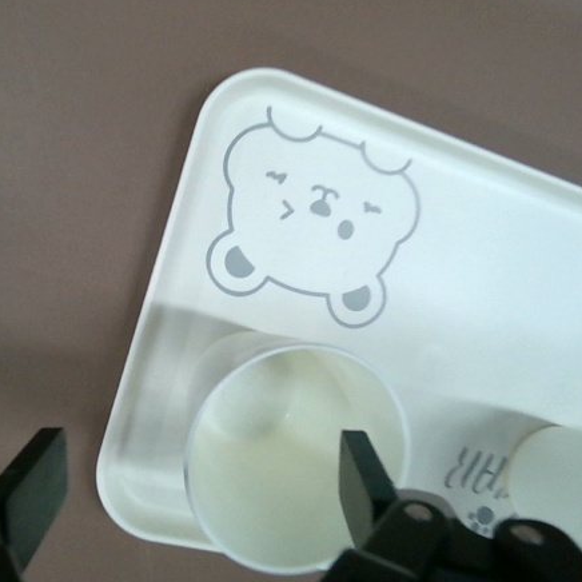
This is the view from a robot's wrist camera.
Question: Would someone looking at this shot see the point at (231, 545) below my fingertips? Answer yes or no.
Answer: Yes

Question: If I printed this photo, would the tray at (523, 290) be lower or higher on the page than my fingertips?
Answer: Higher

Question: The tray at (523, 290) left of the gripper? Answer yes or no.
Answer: No

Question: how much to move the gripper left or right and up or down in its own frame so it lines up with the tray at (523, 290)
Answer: 165 millimeters to the right and 40 millimeters up

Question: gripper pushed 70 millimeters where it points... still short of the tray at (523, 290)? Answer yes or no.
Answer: Yes

